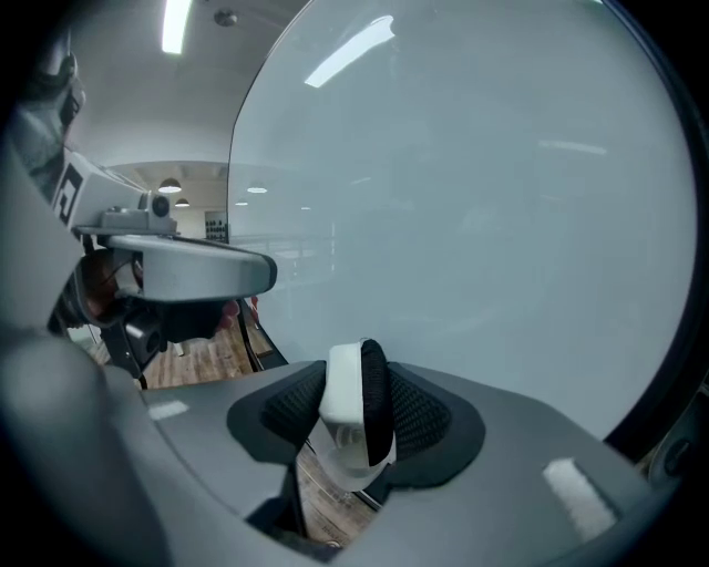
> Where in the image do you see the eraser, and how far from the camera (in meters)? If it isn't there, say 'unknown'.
(343, 400), 0.07 metres
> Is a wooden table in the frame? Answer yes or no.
no
